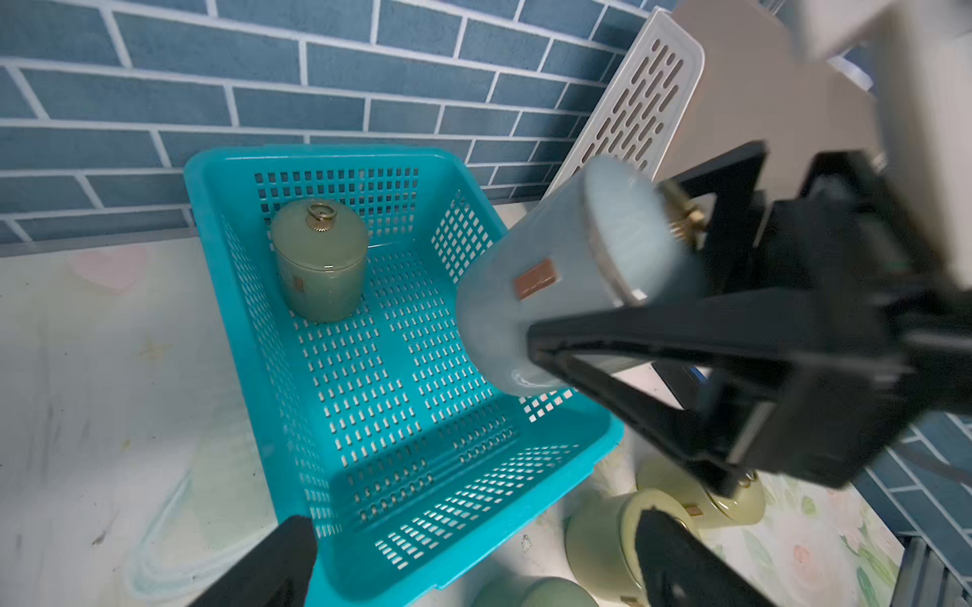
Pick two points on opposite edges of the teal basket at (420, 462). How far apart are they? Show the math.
Physical size ≈ 35.9 cm
Opposite edges: (357, 146), (475, 563)
Size in pixels = √((475 - 357)² + (563 - 146)²) = 433 px
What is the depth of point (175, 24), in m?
0.253
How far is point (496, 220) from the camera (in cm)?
36.8
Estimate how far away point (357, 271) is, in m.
0.322
